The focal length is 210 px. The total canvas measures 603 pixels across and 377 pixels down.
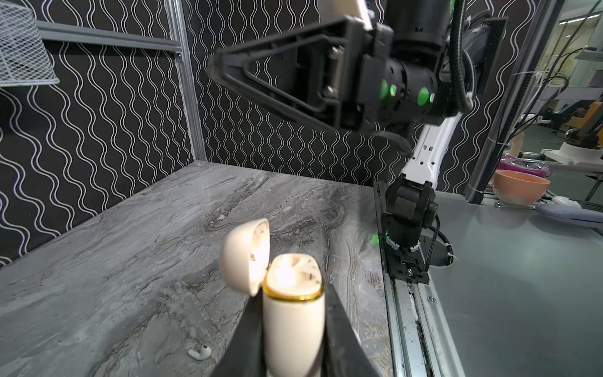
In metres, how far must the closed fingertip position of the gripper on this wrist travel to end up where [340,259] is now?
0.381

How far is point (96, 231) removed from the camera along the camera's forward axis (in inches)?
19.63

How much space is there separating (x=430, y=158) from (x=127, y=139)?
81.2 cm

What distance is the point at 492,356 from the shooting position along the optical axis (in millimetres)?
299

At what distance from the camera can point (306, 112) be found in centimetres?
14.3

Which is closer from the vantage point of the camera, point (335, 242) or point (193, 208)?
point (335, 242)

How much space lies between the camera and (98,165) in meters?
0.580

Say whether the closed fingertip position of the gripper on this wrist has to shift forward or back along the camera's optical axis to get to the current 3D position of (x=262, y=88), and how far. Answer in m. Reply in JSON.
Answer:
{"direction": "forward", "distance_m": 0.037}

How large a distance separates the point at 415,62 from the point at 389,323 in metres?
0.351

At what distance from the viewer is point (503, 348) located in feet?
1.011

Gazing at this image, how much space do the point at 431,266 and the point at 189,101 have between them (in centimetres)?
92.8

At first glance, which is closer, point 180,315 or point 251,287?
point 251,287

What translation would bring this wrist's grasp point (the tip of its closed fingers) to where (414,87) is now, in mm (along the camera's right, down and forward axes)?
(107, -126, 96)

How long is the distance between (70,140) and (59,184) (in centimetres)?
10.4

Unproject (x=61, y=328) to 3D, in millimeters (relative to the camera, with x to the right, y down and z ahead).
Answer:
(-350, 213, 315)

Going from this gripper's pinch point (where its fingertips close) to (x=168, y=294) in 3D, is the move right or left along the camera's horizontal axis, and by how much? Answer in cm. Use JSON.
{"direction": "left", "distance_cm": 22.2}

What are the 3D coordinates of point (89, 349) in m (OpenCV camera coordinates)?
(-0.288, 0.226, 0.294)

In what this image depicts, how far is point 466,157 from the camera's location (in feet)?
2.120

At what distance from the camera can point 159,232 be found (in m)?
0.501

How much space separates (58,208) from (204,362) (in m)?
0.527

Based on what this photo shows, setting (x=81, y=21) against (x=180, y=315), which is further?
(x=81, y=21)

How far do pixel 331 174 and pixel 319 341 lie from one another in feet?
2.426

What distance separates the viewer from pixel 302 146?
0.783 meters

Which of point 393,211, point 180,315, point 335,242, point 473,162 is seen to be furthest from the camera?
point 473,162

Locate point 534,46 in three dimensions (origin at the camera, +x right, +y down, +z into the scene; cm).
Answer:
(55.3, -28.0, 48.6)

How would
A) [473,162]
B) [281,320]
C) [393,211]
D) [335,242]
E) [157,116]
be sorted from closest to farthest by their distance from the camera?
[281,320] → [393,211] → [335,242] → [473,162] → [157,116]

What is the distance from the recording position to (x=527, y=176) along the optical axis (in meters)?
0.654
